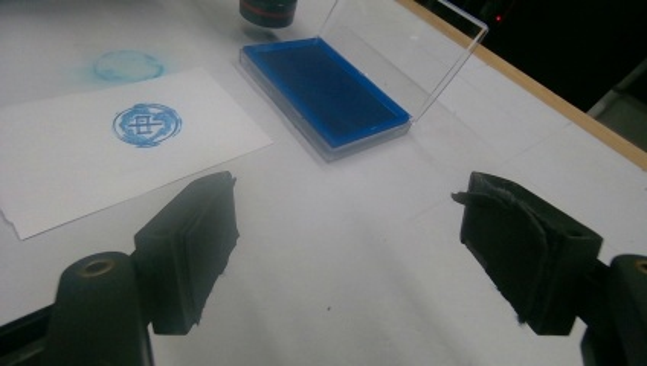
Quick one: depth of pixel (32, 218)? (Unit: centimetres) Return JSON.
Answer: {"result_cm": 16.6}
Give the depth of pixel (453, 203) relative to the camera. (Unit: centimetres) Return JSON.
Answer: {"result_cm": 24.1}
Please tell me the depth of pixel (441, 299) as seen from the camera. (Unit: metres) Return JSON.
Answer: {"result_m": 0.187}
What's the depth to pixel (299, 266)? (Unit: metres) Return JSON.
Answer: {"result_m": 0.182}
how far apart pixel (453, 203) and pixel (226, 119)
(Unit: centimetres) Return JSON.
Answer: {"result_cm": 17.7}
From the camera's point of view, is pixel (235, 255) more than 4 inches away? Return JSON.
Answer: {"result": true}
